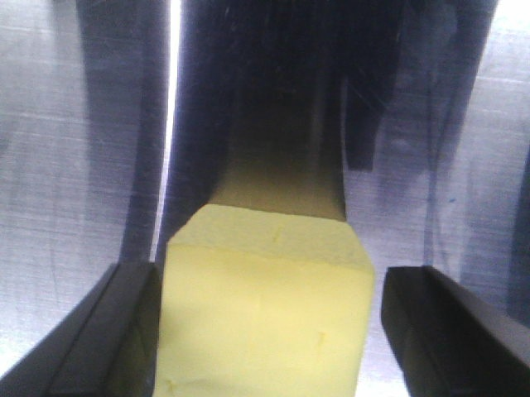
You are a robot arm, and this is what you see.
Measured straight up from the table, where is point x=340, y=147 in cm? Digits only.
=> 0.0
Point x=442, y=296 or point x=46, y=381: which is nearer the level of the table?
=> point x=442, y=296
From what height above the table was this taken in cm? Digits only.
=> 16.2
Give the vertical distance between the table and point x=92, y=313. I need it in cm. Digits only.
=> 8.4
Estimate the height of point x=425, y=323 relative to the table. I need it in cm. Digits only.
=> 7.5
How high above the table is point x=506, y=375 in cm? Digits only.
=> 9.5
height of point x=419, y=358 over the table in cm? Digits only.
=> 8.0
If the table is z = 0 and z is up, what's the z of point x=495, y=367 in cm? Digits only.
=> 9.2
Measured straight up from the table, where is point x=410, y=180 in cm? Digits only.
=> 0.0
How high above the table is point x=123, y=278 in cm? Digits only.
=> 7.2
